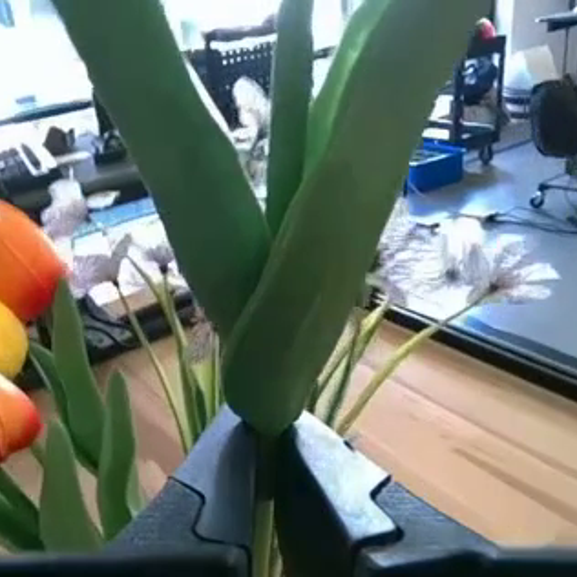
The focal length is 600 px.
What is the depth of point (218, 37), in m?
2.397
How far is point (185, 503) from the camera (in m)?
0.069
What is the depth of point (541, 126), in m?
0.346
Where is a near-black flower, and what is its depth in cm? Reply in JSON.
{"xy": [563, 117], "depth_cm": 33.8}
